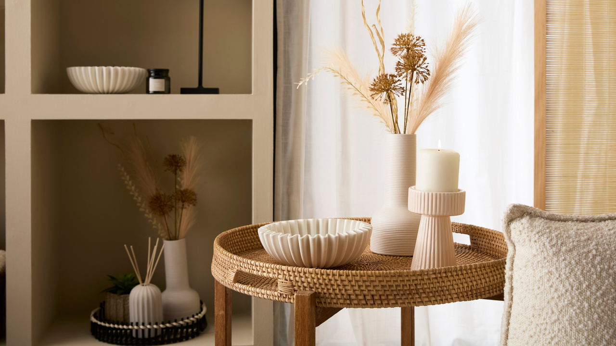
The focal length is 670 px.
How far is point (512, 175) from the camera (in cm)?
214.6
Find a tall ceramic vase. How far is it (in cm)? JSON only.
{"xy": [396, 200], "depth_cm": 143.5}
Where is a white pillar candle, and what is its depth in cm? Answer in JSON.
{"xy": [437, 170], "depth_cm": 126.4}
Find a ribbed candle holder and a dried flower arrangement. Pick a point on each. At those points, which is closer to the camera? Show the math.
Ribbed candle holder: at (435, 227), depth ≈ 128.1 cm
Dried flower arrangement: at (151, 189), depth ≈ 206.7 cm
Compare the depths: 128.1 < 206.7
Closer: ribbed candle holder
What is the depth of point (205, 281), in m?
2.236
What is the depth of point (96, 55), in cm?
214.2
